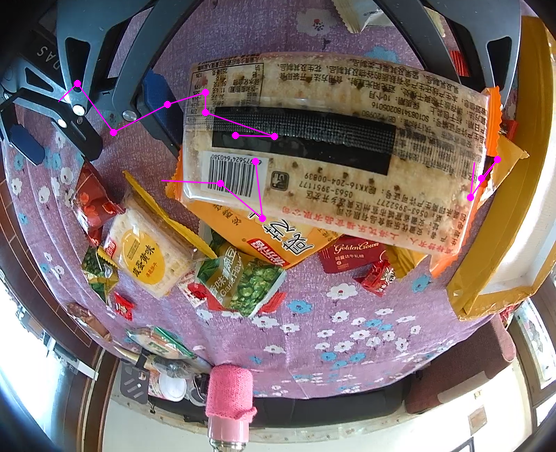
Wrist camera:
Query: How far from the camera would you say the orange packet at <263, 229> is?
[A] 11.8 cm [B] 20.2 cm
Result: A
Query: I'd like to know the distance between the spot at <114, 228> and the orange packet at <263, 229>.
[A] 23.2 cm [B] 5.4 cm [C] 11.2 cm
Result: C
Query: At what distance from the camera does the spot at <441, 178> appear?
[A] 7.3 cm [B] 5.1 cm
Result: B
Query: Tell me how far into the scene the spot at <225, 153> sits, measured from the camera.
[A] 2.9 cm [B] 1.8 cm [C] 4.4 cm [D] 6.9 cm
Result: D
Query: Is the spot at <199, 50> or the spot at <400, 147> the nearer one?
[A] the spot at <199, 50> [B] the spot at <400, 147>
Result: B
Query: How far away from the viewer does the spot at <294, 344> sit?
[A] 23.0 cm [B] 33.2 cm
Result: A
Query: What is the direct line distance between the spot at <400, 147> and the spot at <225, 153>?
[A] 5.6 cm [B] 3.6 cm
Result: A
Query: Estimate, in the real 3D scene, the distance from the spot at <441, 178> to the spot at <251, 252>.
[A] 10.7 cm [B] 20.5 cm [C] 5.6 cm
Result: A
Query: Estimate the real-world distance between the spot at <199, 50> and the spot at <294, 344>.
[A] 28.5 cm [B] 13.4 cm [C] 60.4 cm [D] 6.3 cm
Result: A
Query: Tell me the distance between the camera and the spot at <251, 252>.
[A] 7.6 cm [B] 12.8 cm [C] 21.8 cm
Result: B
